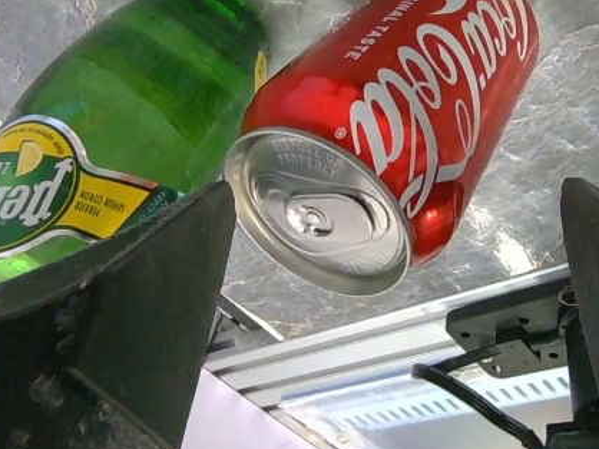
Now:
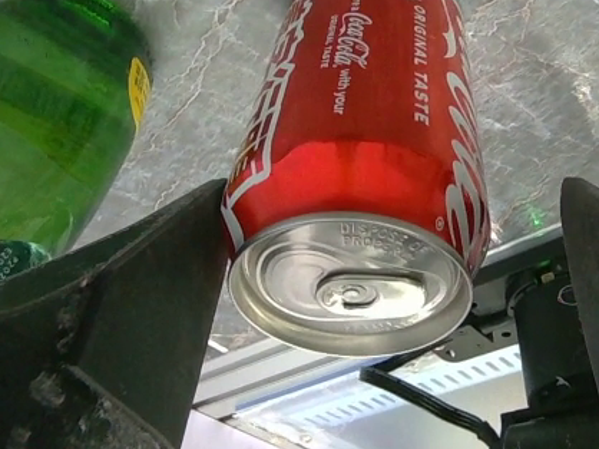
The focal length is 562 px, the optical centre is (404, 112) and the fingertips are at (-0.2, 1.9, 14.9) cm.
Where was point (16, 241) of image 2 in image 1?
[168, 187]
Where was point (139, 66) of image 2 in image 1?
[262, 59]
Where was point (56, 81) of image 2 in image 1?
[198, 63]
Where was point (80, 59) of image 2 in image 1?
[214, 48]
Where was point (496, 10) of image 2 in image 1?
[582, 39]
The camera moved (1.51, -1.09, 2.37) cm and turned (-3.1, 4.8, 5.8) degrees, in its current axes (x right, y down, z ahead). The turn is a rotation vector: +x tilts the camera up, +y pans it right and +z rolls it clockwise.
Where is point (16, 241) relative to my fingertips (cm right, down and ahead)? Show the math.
Match in image 1: (168, 187)
Lens distortion: small
With the camera's turn undone = (168, 187) rotated by (3.1, -4.8, -5.8) degrees = (120, 185)
Parallax in x = 120 - 16 = 104 px
Pixels from centre = 120 - 404 = -284 px
Depth = (focal length · move right - pixels from centre · move ahead) / parallax = (562 · 1.51 - (-284) · 2.37) / 104 = (848.62 - (-673.08)) / 104 = 1521.7 / 104 = 14.6 cm
Right of the camera = (x - centre x) · depth / focal length = (16 - 404) · 14.6 / 562 = -10.1 cm
Down from the camera = (y - centre y) · depth / focal length = (241 - 112) · 14.6 / 562 = 3.4 cm
Offset = (right, down, depth) - fingertips = (-10.1, 3.4, 14.6) - (-0.2, 1.9, 14.9) = (-9.9, 1.5, -0.3) cm
Between the fingers? no
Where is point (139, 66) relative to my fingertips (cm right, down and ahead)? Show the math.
Match in image 1: (262, 59)
Lens distortion: small
With the camera's turn undone = (262, 59) rotated by (3.1, -4.8, -5.8) degrees = (203, 44)
Parallax in x = 203 - 139 = 64 px
Pixels from centre = 203 - 404 = -201 px
Depth = (focal length · move right - pixels from centre · move ahead) / parallax = (562 · 1.51 - (-201) · 2.37) / 64 = (848.62 - (-476.37)) / 64 = 1324.99 / 64 = 20.7 cm
Right of the camera = (x - centre x) · depth / focal length = (139 - 404) · 20.7 / 562 = -9.8 cm
Down from the camera = (y - centre y) · depth / focal length = (66 - 112) · 20.7 / 562 = -1.7 cm
Offset = (right, down, depth) - fingertips = (-9.8, -1.7, 20.7) - (-0.2, 1.9, 14.9) = (-9.6, -3.6, 5.8) cm
Between the fingers? no
